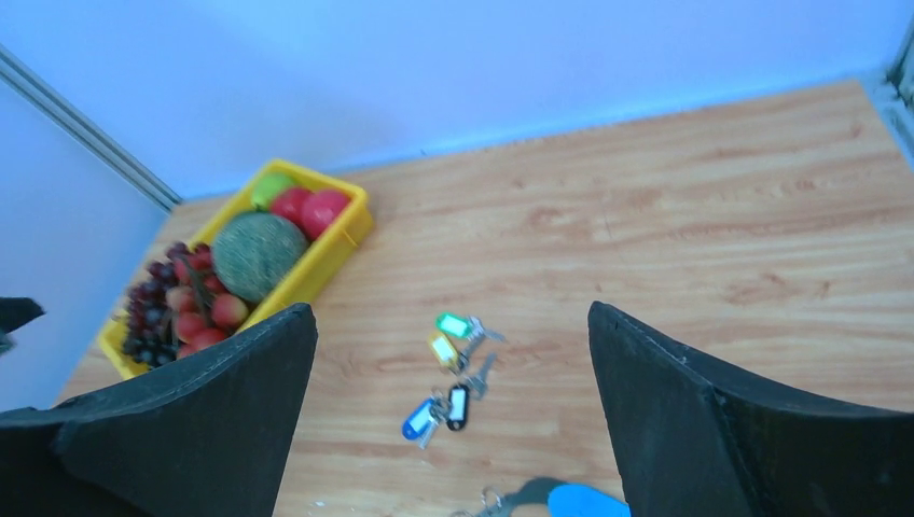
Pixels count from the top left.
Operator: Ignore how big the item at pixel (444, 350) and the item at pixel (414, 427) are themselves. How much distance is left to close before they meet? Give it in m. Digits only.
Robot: 0.038
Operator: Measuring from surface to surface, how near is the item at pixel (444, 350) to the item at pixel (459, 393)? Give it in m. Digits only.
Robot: 0.023
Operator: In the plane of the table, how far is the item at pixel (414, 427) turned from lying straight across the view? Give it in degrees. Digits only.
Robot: 49
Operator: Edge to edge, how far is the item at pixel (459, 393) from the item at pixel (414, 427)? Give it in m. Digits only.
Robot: 0.019
